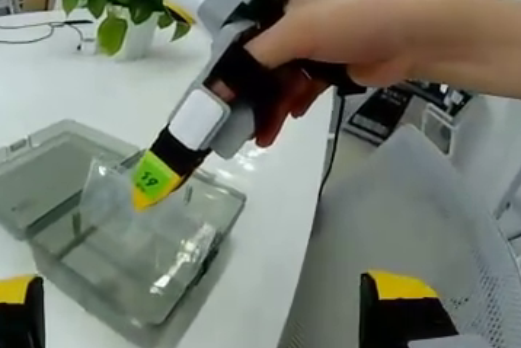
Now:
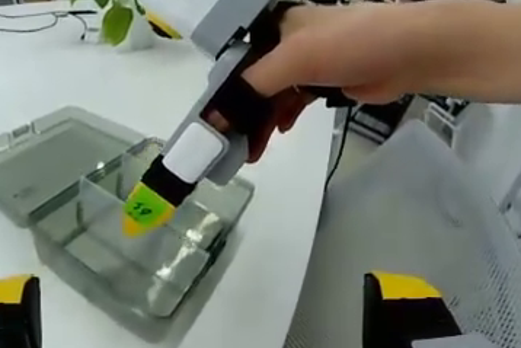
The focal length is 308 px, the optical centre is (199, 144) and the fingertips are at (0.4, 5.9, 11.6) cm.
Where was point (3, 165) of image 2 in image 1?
[1, 178]
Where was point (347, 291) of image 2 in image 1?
[341, 300]
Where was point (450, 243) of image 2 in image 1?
[444, 248]
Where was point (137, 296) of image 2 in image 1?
[132, 304]
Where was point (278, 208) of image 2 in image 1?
[271, 216]
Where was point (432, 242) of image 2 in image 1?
[427, 247]
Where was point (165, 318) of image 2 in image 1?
[159, 325]
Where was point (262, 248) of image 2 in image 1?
[255, 255]
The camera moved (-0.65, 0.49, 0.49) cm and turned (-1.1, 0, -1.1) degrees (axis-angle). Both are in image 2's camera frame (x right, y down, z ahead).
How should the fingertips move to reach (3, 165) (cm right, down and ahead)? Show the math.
Match in image 1: (1, 178)
Lens distortion: too large to triangulate
Depth: about 23.5 cm
Right of the camera: about -17.5 cm
Down from the camera: about 1.9 cm
From the fingertips = (right, down, depth) - fingertips = (-17.5, 1.9, 23.5) - (0.4, 5.9, 11.6) = (-17.9, -4.0, 11.9) cm
Would the fingertips close on that exact spot? no
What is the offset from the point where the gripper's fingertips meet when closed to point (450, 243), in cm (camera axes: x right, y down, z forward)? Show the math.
Match in image 1: (444, 248)
Lens distortion: too large to triangulate
Depth: about 17.1 cm
Right of the camera: about 19.7 cm
Down from the camera: about 7.8 cm
From the fingertips = (right, down, depth) - fingertips = (19.7, 7.8, 17.1) - (0.4, 5.9, 11.6) = (19.3, 1.9, 5.5) cm
Would the fingertips close on that exact spot? no
